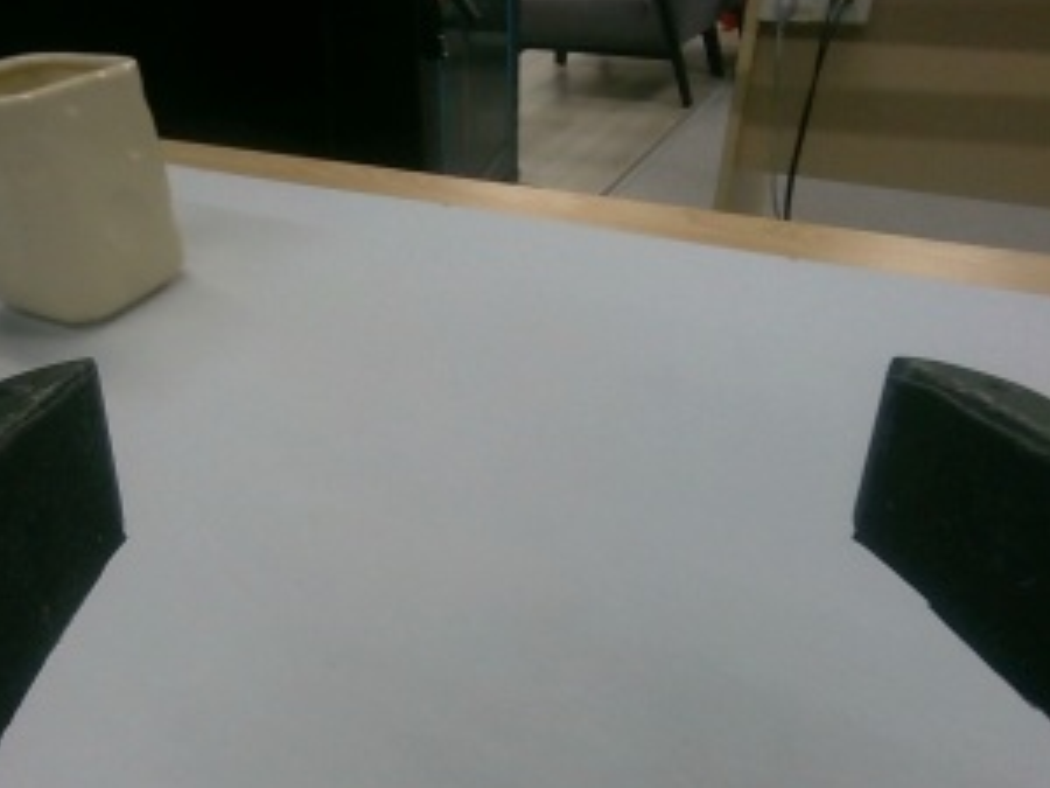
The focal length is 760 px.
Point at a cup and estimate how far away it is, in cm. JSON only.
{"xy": [33, 127], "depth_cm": 31.3}
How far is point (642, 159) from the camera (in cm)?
259.7
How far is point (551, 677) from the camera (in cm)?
20.1
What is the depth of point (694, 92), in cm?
323.2
